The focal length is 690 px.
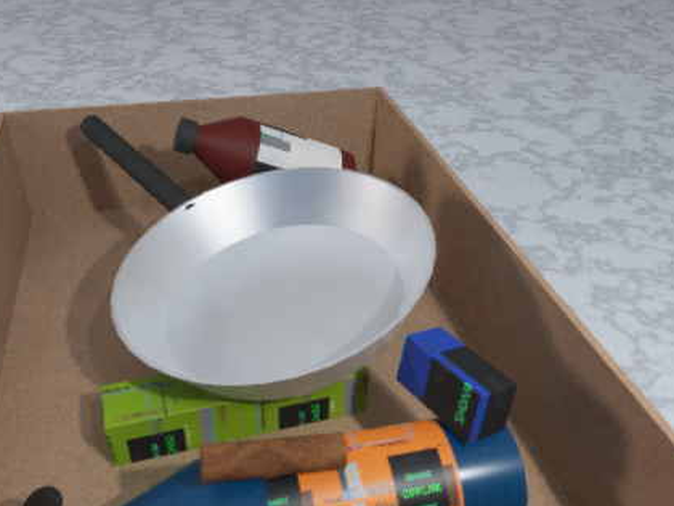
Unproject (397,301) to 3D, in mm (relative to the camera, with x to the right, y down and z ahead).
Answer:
(45, 36, 513)

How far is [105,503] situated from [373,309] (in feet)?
0.747

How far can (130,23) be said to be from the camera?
1.431 m

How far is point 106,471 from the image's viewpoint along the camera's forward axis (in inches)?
18.59

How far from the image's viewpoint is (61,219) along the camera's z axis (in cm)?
76.3

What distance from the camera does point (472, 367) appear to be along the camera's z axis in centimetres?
40.6

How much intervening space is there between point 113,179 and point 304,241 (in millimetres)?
289

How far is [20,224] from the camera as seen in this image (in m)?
0.701

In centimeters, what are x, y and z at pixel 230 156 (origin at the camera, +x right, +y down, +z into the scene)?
(-9.3, -8.3, 61.2)

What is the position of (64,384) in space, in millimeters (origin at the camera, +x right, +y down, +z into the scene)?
(-216, 104, 544)

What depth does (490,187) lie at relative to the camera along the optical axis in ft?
2.806

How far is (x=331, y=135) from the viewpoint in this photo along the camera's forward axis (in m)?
0.801

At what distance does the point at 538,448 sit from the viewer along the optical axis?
49.5 cm

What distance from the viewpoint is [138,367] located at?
56.4cm
